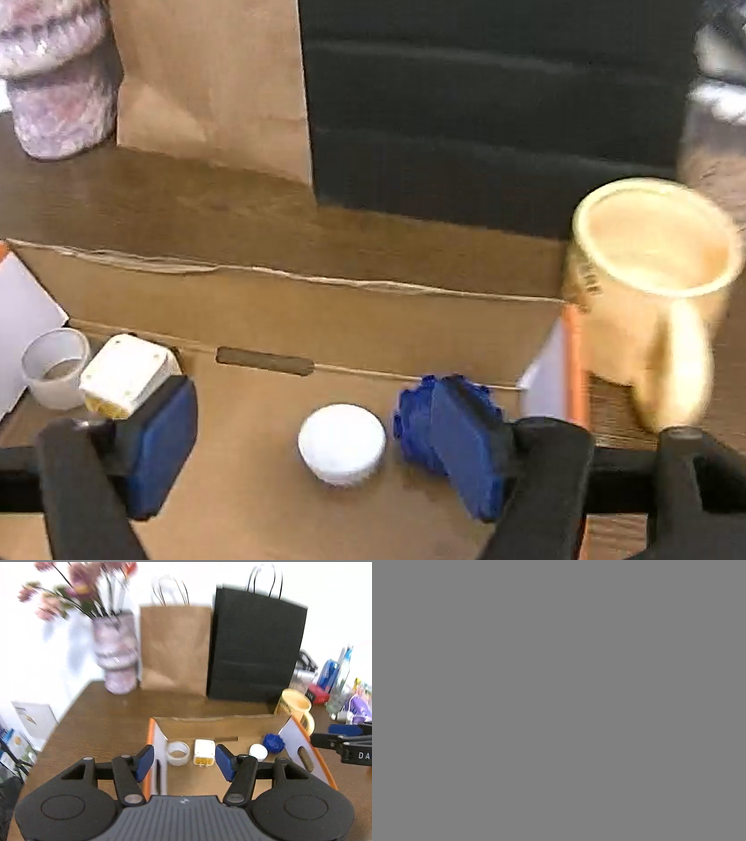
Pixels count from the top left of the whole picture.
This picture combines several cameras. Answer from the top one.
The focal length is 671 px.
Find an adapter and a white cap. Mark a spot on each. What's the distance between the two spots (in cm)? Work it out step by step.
Adapter: at (127, 373), depth ≈ 34.3 cm
White cap: at (343, 445), depth ≈ 31.4 cm
Gap in the image plane ≈ 11.7 cm
Depth gap = 34.3 - 31.4 = 2.9 cm
Distance = √(gap in the image plane² + depth gap²) = √(11.7² + 2.9²) = 12.1 cm
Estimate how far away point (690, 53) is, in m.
0.338
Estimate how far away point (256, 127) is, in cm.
52.3
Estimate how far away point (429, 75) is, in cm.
41.8
